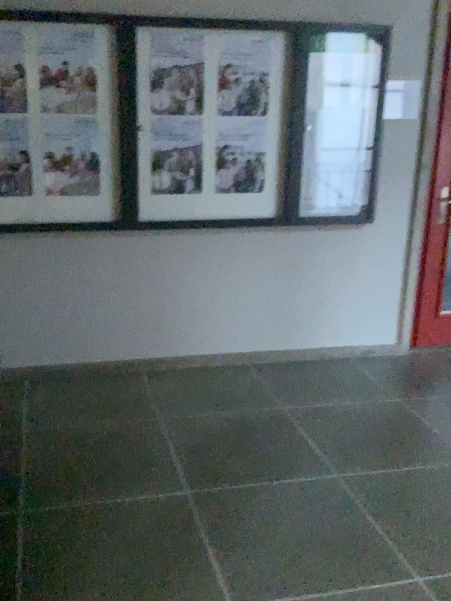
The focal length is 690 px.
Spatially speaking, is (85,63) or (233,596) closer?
(233,596)

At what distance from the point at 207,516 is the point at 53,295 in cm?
174

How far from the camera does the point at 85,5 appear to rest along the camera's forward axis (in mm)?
3529

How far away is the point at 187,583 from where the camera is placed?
7.71 feet

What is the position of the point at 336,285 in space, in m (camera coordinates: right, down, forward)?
(0.70, -0.10, 4.38)

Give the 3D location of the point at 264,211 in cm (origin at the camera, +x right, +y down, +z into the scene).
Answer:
(24, -53, 410)

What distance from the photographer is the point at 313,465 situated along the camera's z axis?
3153mm

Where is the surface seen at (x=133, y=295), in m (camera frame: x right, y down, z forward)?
(-0.54, -0.03, 4.05)

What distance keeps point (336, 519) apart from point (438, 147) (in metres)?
2.54

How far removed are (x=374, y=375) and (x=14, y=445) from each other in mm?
2165

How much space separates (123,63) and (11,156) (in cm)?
78

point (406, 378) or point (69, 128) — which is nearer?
point (69, 128)

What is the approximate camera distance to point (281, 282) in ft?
14.0

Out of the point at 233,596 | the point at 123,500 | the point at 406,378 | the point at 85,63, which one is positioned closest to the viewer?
the point at 233,596

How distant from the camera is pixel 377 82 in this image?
407cm

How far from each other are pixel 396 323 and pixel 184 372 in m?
1.45

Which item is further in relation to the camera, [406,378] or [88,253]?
[406,378]

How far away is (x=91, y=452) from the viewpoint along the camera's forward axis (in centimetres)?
319

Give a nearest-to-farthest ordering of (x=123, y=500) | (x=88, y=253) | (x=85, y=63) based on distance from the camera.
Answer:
1. (x=123, y=500)
2. (x=85, y=63)
3. (x=88, y=253)

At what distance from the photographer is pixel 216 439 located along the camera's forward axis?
3362 millimetres

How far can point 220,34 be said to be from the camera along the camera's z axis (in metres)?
3.75

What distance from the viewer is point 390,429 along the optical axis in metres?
3.51

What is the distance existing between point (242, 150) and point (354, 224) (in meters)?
0.86
